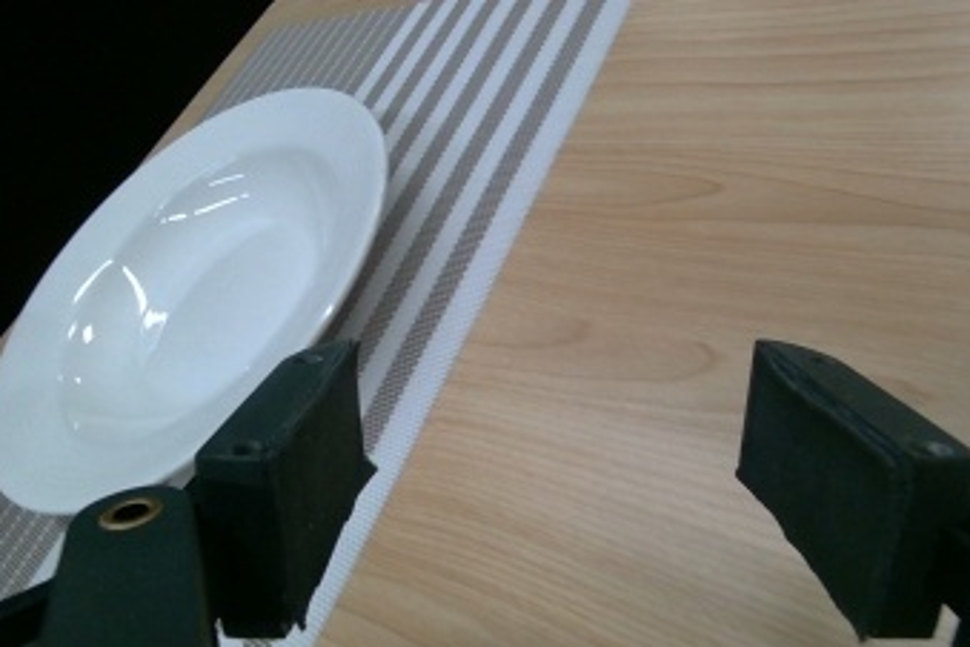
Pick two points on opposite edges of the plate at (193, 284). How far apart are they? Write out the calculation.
Physical span ≈ 20.3 cm
Edges: (2, 492), (362, 108)
Span in the image = √((362 − 2)² + (492 − 108)²) = 526 px
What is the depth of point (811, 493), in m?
0.08
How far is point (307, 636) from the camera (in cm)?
18.7
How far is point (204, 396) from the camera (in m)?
0.26
